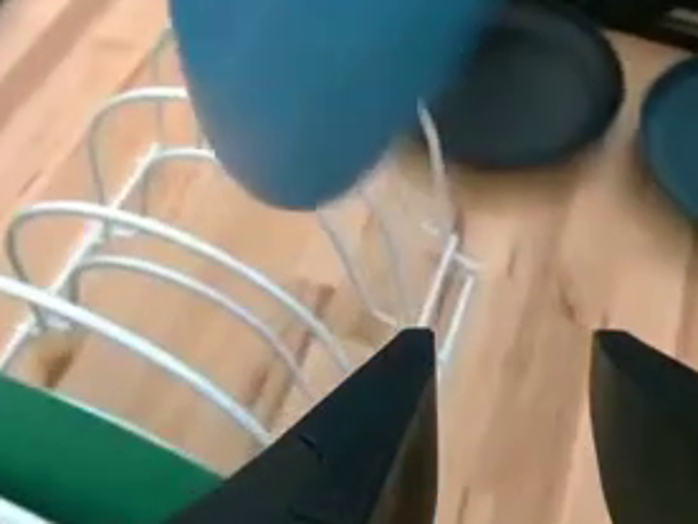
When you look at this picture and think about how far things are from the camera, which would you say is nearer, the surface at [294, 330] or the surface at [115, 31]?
the surface at [294, 330]

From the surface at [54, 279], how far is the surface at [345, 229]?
7.6 in

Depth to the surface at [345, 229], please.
22.8 in

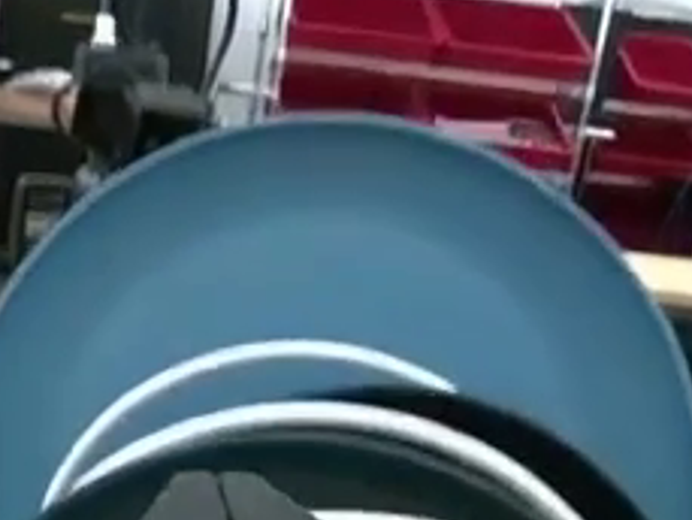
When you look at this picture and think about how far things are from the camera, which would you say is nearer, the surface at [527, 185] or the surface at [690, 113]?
the surface at [527, 185]

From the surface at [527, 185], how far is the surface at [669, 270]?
95.7 in

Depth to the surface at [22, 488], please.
13.4 in

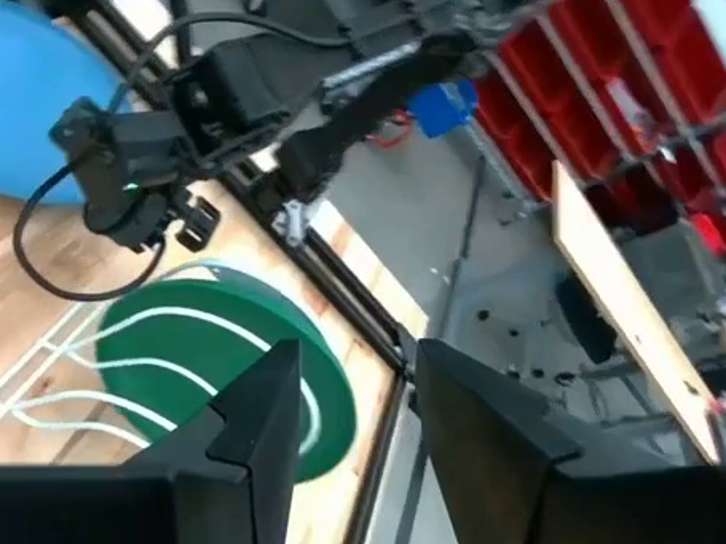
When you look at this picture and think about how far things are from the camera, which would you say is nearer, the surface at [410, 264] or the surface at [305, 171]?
the surface at [305, 171]

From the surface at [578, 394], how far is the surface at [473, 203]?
58.7 in

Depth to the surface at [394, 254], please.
106.6 in

